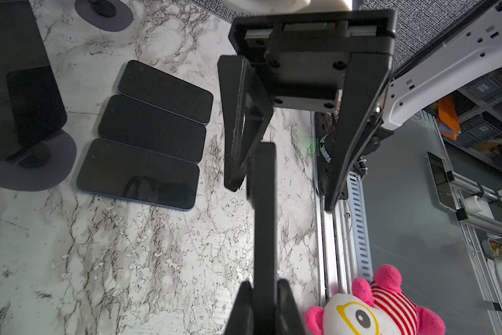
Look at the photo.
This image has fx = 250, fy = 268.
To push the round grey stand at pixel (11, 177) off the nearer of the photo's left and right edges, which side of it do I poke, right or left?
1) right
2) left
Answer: 1
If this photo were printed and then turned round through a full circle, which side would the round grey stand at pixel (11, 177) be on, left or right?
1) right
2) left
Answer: 2
